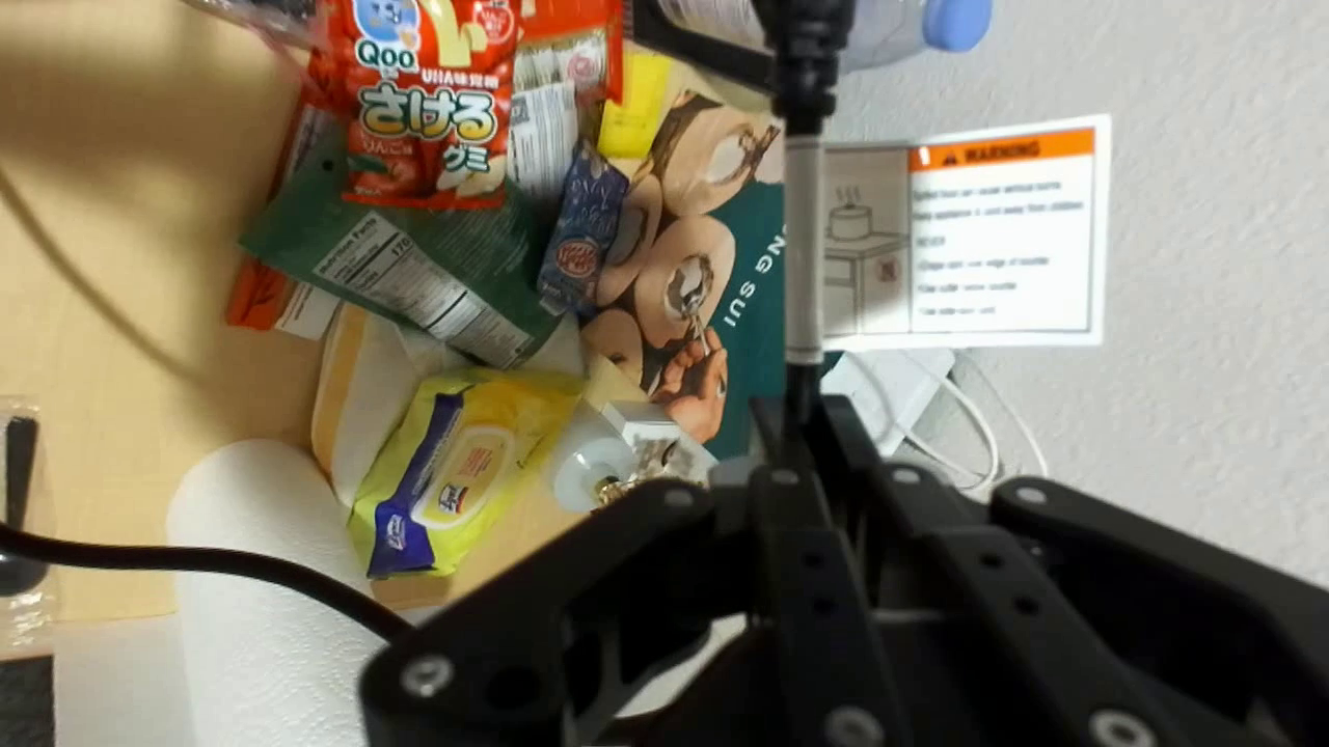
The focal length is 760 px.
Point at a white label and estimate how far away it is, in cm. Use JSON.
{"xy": [376, 263], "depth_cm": 51.5}
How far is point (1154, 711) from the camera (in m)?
0.072
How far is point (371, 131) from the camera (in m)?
0.451
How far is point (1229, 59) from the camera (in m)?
0.427
